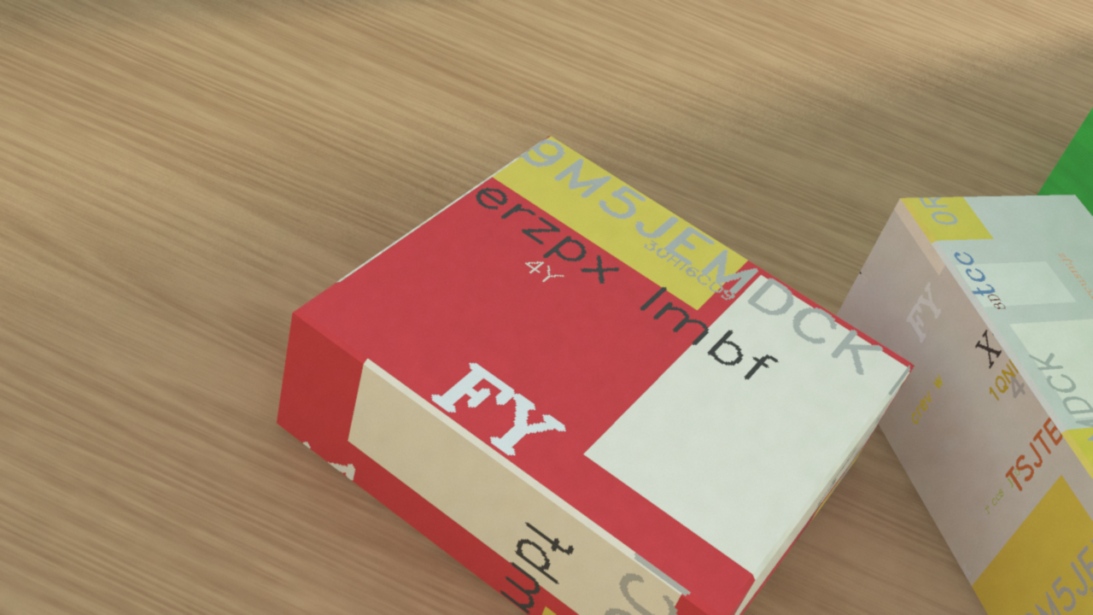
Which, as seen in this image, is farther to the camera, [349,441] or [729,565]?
[349,441]

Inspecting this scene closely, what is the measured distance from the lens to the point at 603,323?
0.230 m

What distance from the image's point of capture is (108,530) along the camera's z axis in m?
0.213

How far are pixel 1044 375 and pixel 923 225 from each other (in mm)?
39

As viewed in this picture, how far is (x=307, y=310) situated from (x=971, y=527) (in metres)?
0.127

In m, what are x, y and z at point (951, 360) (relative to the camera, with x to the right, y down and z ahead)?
(0.076, 0.010, 0.248)

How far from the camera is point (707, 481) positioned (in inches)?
8.27

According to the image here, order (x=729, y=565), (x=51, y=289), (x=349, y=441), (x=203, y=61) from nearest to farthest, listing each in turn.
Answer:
(x=729, y=565) → (x=349, y=441) → (x=51, y=289) → (x=203, y=61)

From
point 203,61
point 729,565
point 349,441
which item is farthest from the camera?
point 203,61

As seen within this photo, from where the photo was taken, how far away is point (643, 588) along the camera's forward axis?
0.198 meters

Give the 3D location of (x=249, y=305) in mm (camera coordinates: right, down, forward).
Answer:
(-57, 0, 255)

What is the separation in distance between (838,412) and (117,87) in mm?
171

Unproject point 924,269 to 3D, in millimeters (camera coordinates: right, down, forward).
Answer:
(73, -7, 255)

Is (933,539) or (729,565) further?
(933,539)

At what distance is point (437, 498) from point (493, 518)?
11 mm

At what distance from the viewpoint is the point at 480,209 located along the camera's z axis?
0.244 meters

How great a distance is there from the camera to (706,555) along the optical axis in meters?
0.199

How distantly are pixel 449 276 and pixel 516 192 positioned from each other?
2.8cm

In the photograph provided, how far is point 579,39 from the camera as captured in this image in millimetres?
349

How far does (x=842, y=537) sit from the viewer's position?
0.814 ft

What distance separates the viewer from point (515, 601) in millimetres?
219

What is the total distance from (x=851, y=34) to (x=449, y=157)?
0.146 m
